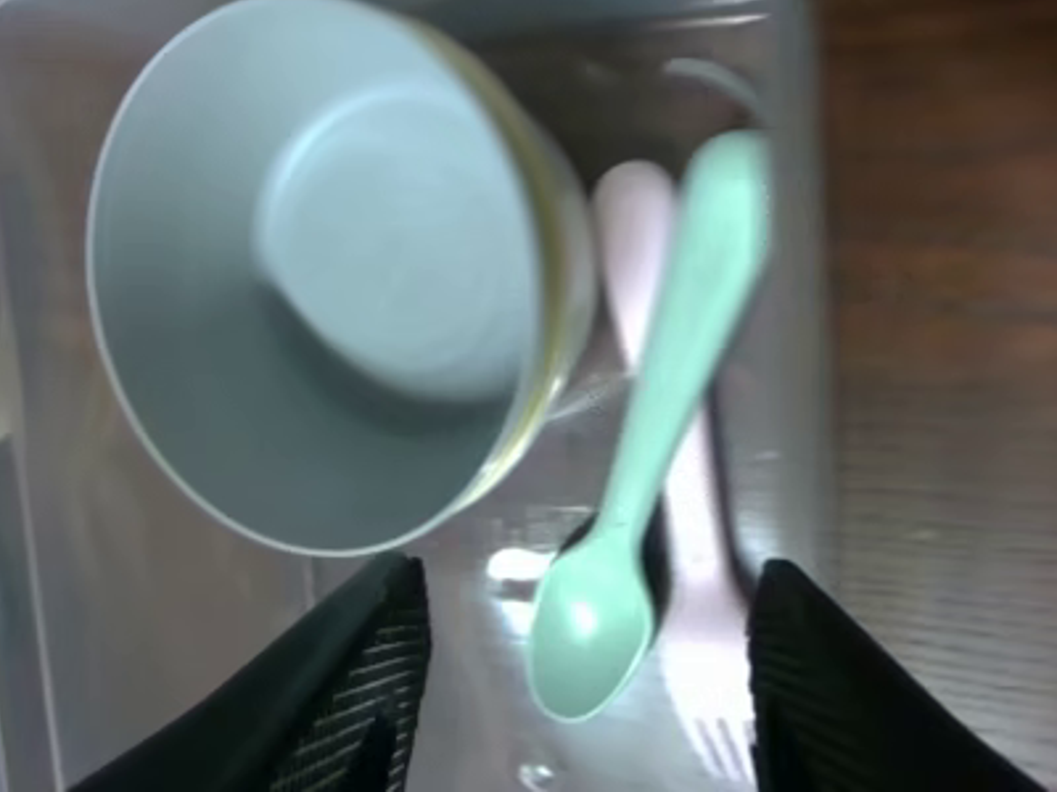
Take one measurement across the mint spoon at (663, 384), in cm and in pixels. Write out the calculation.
Actual size ~ 15.9 cm
Edge pixels: (564, 718), (739, 134)
Size in the image = sqrt((739 - 564)**2 + (718 - 134)**2) = 610 px
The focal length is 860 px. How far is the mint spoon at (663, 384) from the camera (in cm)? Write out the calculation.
Distance = focal length * actual size / size in the image = 860 * 15.9 / 610 = 22.4 cm
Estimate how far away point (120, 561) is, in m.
0.22
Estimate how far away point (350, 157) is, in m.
0.22
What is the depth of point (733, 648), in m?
0.22
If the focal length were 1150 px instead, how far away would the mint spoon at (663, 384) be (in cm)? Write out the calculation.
Distance = focal length * actual size / size in the image = 1150 * 15.9 / 610 = 30.0 cm
